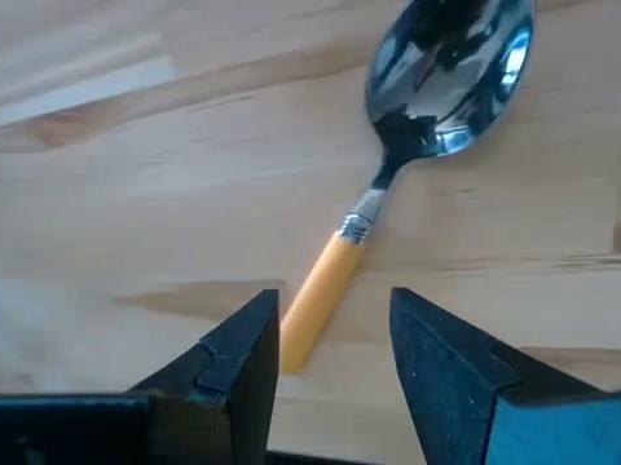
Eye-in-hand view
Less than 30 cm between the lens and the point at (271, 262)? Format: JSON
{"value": true}
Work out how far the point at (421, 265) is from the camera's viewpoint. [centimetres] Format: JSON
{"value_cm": 17.2}
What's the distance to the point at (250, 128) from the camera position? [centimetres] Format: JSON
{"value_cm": 16.3}
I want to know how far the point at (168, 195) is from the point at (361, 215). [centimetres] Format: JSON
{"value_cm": 9.0}
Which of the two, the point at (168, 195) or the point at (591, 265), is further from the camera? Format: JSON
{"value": "point at (168, 195)"}
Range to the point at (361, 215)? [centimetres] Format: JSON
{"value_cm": 16.4}
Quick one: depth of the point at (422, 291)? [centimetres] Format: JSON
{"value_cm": 17.8}
